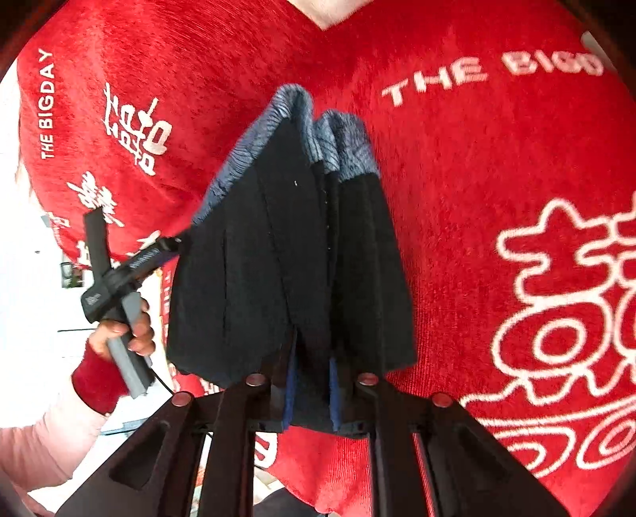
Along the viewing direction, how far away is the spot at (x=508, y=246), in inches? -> Depth: 3.7in.
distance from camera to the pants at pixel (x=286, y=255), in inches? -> The depth is 5.3in.
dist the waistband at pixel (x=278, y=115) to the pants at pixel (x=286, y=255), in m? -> Just about 0.095m.
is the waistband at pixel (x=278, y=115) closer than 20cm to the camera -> yes
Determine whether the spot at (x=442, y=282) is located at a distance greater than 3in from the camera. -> yes
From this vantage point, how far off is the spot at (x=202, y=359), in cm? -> 18.9cm.
